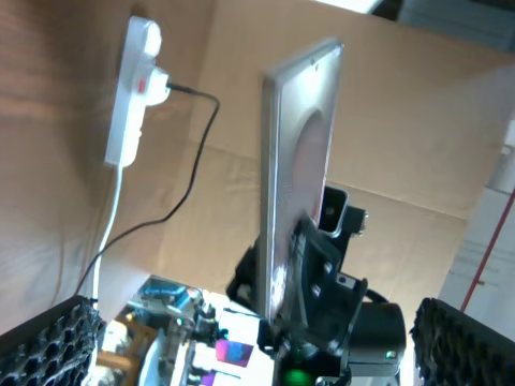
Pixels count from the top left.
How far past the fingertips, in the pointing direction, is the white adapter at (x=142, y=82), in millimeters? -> The white adapter at (x=142, y=82): 410 millimeters.
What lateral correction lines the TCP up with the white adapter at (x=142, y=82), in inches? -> I'd say 6.2 inches left.
